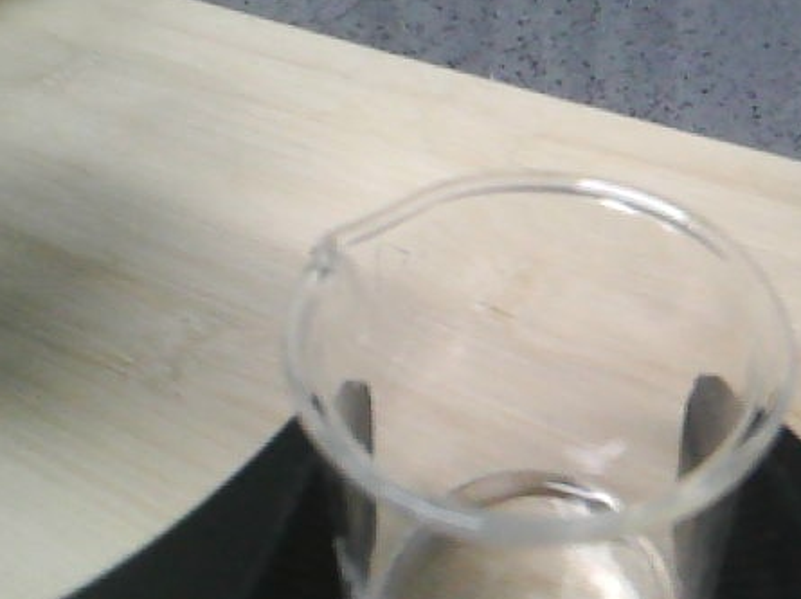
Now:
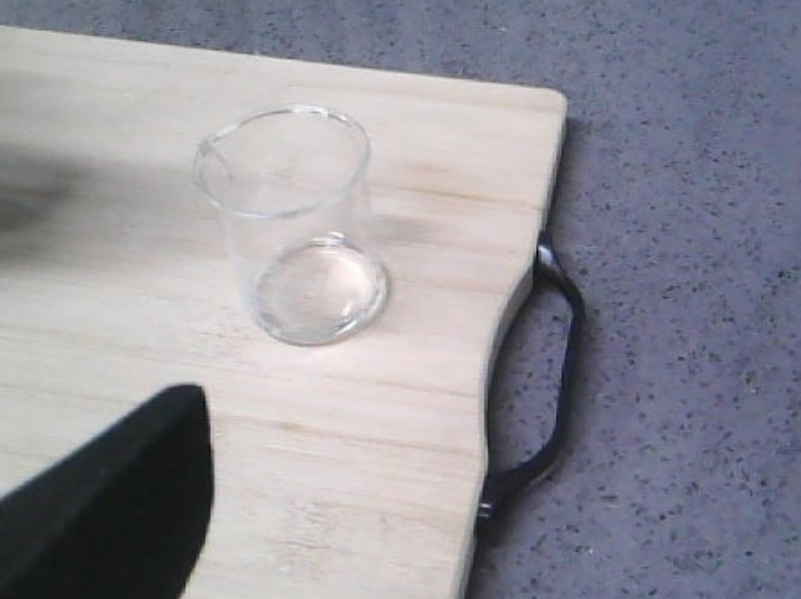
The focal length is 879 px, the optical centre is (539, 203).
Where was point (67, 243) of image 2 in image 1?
[75, 377]
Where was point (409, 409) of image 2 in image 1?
out of view
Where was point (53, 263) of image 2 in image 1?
[32, 416]
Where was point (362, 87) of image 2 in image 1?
[661, 158]
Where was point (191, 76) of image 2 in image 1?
[382, 97]
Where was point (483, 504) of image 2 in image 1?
out of view
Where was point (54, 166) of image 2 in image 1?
[121, 215]
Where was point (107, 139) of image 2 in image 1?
[219, 182]
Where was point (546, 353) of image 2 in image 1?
out of view
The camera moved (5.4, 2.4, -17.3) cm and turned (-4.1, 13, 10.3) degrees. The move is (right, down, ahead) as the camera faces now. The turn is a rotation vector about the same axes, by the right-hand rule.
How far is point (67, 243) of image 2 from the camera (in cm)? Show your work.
In image 1: (75, 377)
Lens distortion: small
Corrected for the turn = (75, 377) rotated by (4.1, -13, -10.3) degrees = (-166, 446)
Parallax in x = -166 − 67 = -233 px
Pixels from centre = -166 − 539 = -705 px
Depth = (focal length × move right − pixels from centre × move ahead) / parallax = (879 × 5.4 − (-705) × (-17.3)) / (-233) = (4746.6 − 12196.5) / (-233) = -7449.9 / (-233) = 32.0 cm
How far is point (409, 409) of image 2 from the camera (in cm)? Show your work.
In image 1: out of view, so can't triangulate
Depth ≈ 26.5 cm
